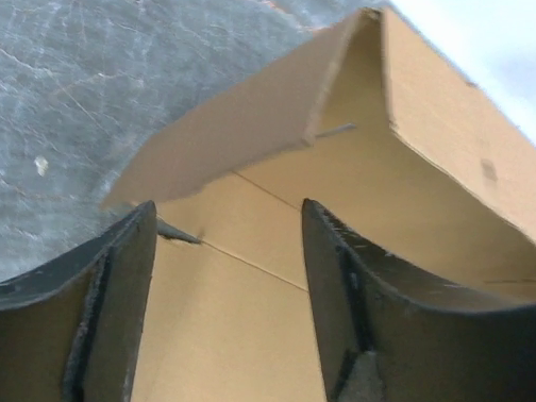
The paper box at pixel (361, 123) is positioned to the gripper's right.
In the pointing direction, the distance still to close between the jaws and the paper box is 6.9 cm.
